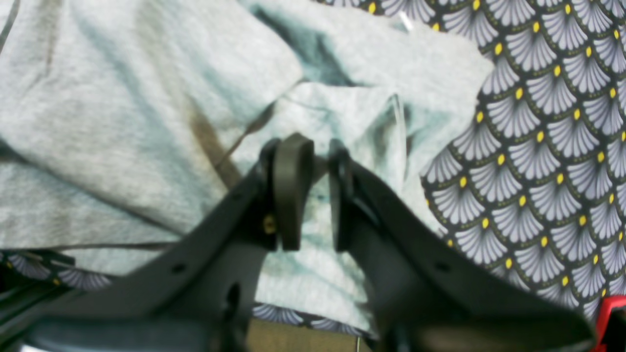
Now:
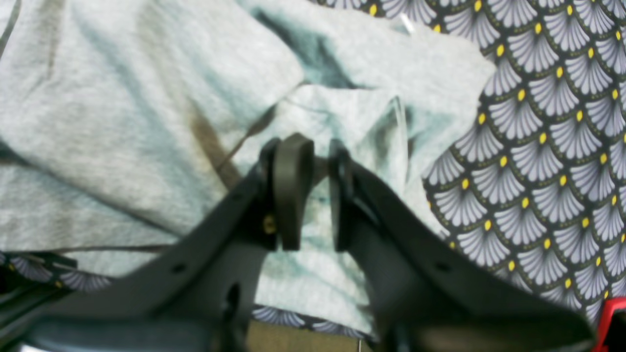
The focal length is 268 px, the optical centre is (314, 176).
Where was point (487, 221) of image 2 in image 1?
[484, 219]
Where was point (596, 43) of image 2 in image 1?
[594, 42]
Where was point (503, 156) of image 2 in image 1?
[501, 154]
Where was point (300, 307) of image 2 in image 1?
[298, 305]
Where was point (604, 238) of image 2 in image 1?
[602, 236]
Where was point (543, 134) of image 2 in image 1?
[540, 132]
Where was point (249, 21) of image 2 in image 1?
[248, 18]
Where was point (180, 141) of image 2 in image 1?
[179, 138]
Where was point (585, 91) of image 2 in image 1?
[582, 89]
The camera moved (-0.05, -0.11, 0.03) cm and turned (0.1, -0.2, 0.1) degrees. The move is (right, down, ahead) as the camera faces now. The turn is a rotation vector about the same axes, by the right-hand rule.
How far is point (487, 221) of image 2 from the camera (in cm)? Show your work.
Same point in image 1: (484, 219)
Lens distortion: small
Without the rotation = (484, 219) rotated by (-0.1, 0.2, -0.1) degrees = (485, 219)
Parallax in x = 485 - 487 = -2 px, too small to triangulate
Depth by eye ≈ 16.3 cm
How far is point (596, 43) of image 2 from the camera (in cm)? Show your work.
Same point in image 1: (594, 42)
Lens distortion: too large to triangulate
Depth by eye ≈ 15.7 cm
